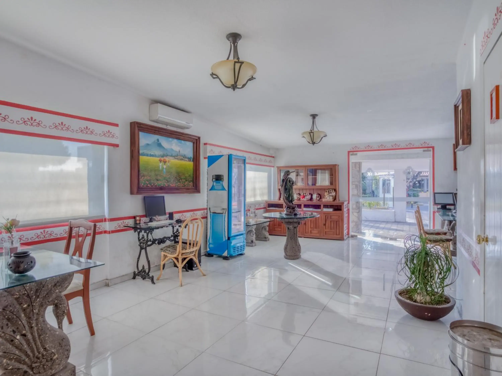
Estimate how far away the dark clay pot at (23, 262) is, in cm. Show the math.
Endpoints: (7, 263), (36, 263)
Actual span ≈ 19.3 cm
Apparent span = 36 − 7 = 29 px
Focal length ≈ 290 px
Distance = focal length × actual span / apparent span = 290 × 19.3 / 29 = 193.0 cm
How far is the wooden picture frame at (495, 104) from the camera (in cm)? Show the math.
Endpoints: (494, 85), (494, 122)
Actual span ≈ 19.6 cm
Apparent span = 122 − 85 = 37 px
Distance = focal length × actual span / apparent span = 290 × 19.6 / 37 = 153.6 cm
